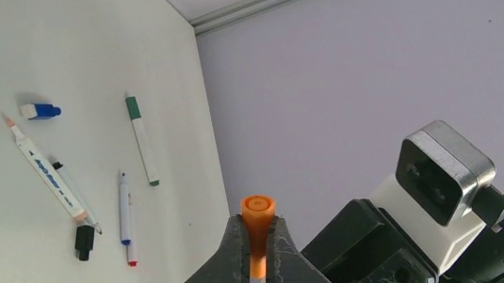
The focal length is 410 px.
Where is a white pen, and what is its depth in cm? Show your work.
Pixel: (125, 201)
Endpoints: (121, 173), (130, 266)
Span in pixels = √((130 - 121)² + (266 - 173)²) = 93 px
Actual span ≈ 11.0 cm
Distance = focal length × actual span / span in pixels = 410 × 11.0 / 93 = 48.5 cm
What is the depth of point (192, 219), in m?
0.631
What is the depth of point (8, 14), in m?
0.375
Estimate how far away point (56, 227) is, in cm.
36.8
